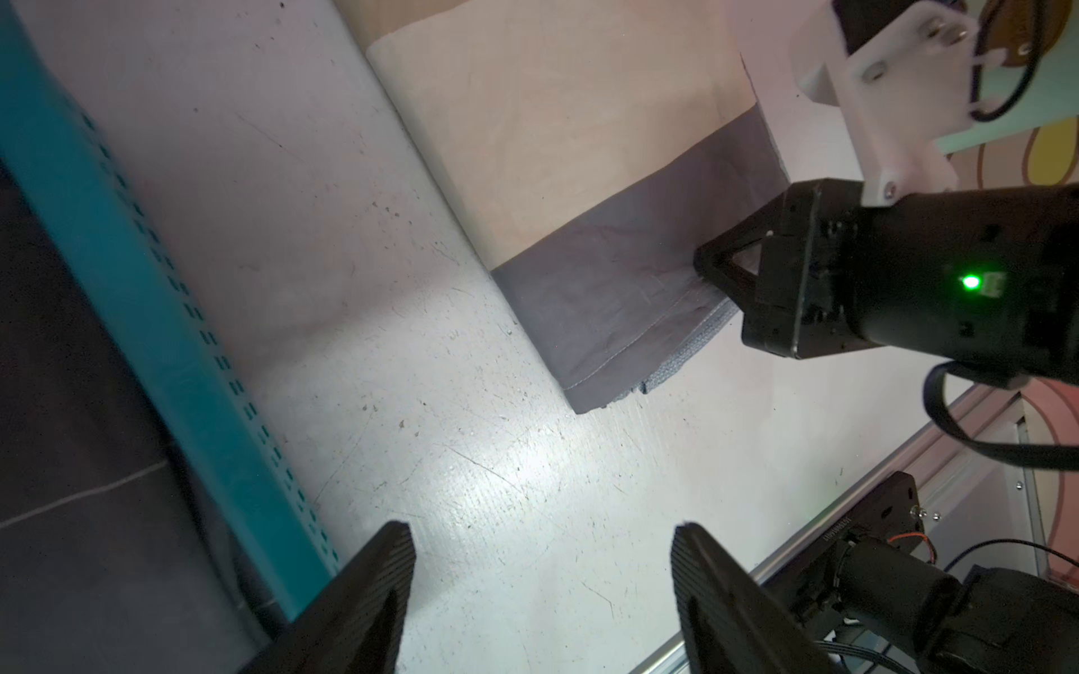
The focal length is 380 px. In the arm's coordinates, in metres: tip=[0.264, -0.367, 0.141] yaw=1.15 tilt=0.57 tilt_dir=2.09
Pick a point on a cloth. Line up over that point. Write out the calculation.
Cloth: at (582, 118)
Where the gripper would land: (463, 423)
Gap right in the picture: about 0.064 m
Gap up in the picture: about 0.159 m
Picture right, in the arm's axes = (cos(yaw), sin(yaw)) = (cos(1.15), sin(1.15)) = (0.408, 0.913)
Picture up, in the arm's axes = (-sin(yaw), cos(yaw)) = (-0.913, 0.408)
Move = gap right * picture right + gap up * picture up = 0.064 * (0.408, 0.913) + 0.159 * (-0.913, 0.408) = (-0.119, 0.123) m
Target = tip + move = (0.264, -0.367) + (-0.119, 0.123) = (0.145, -0.244) m
Length of the move = sqrt((-0.119)^2 + 0.123^2) = 0.171 m
Lined up before moving (within 0.02 m)? 0.171 >= 0.02, so no
